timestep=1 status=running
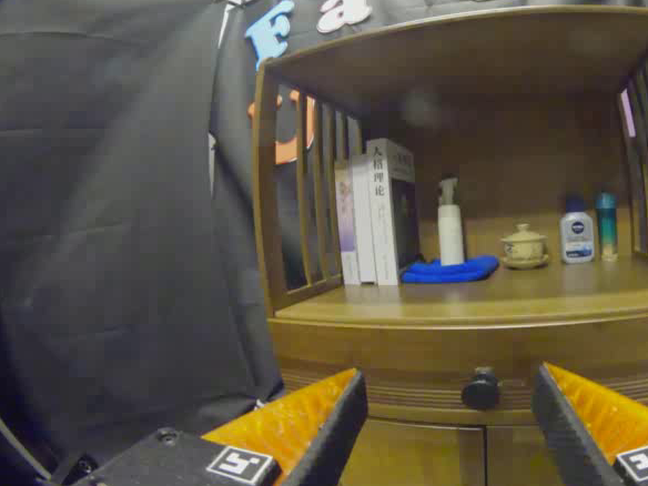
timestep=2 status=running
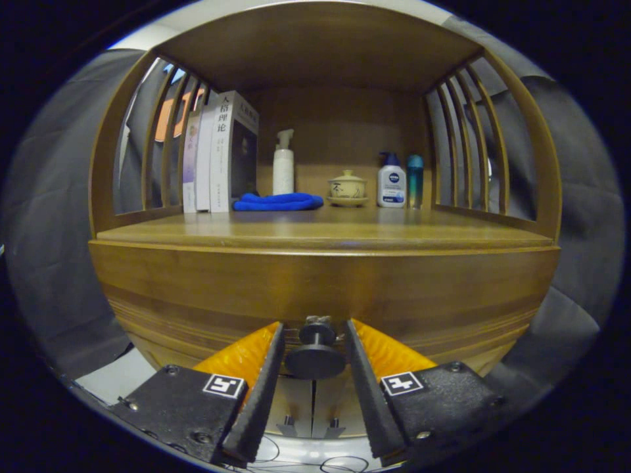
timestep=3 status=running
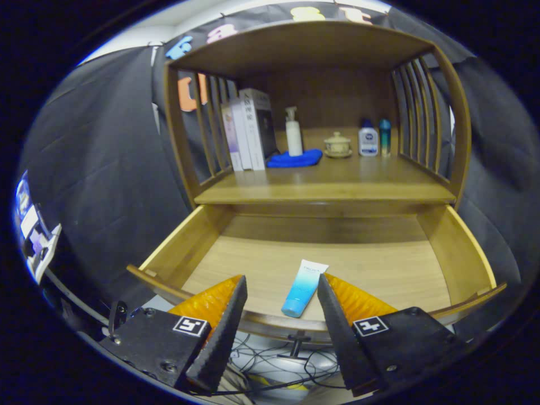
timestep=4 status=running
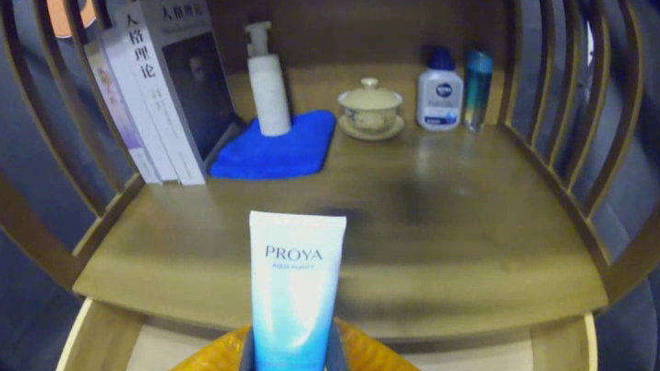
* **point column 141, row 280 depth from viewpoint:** 245 millimeters.
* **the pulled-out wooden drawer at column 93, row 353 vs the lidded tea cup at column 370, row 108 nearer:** The pulled-out wooden drawer.
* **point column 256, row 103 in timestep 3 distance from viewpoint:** 442 millimeters.
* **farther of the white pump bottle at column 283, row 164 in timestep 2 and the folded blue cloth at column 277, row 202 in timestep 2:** The white pump bottle.
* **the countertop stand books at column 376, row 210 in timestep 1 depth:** 627 millimeters.
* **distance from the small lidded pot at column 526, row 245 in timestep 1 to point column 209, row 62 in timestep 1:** 1431 millimeters.
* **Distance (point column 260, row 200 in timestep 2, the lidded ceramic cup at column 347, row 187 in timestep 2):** 196 millimeters.
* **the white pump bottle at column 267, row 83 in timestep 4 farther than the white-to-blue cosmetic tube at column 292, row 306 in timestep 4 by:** 261 millimeters.
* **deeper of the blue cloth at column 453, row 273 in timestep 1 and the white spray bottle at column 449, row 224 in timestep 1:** The white spray bottle.
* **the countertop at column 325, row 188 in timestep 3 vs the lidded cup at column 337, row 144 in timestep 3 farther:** The lidded cup.
